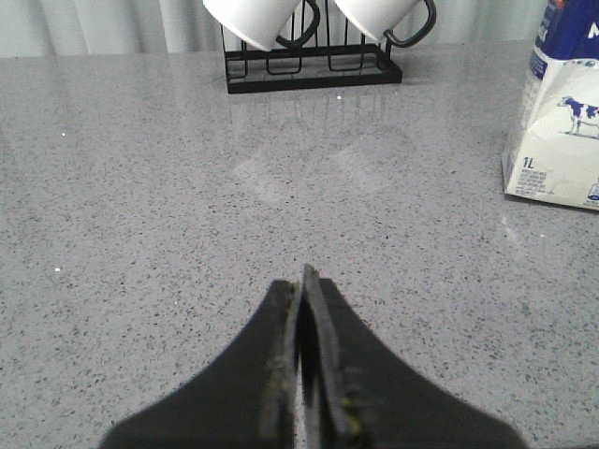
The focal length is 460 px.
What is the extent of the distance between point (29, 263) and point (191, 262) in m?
0.113

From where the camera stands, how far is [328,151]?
45.2cm

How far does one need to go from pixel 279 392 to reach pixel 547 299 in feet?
0.887

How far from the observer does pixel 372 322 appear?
0.899ft

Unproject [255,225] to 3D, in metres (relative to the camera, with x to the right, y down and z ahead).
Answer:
(-0.035, 0.017, 0.354)

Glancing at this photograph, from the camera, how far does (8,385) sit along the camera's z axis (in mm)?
242

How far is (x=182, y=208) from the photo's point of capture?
0.374 meters

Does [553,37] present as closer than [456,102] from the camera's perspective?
Yes

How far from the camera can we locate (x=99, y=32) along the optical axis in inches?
27.42

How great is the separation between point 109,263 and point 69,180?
134 mm

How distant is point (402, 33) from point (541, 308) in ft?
1.856

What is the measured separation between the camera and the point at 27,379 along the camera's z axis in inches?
9.66

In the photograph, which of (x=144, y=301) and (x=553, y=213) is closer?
(x=144, y=301)

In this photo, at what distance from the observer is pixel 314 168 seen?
1.387 feet

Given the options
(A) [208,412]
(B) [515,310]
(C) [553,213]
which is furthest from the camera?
(C) [553,213]

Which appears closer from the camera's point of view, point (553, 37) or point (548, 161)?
point (553, 37)

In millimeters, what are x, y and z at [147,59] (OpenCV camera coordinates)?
(-232, -220, 702)

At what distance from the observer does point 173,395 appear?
0.065 metres

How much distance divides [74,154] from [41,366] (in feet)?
0.834

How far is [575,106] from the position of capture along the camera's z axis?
0.318m

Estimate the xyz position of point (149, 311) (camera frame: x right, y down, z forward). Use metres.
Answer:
(-0.093, 0.066, 0.284)

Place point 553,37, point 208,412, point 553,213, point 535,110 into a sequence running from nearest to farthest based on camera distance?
1. point 208,412
2. point 553,37
3. point 535,110
4. point 553,213

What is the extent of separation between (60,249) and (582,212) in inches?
15.54
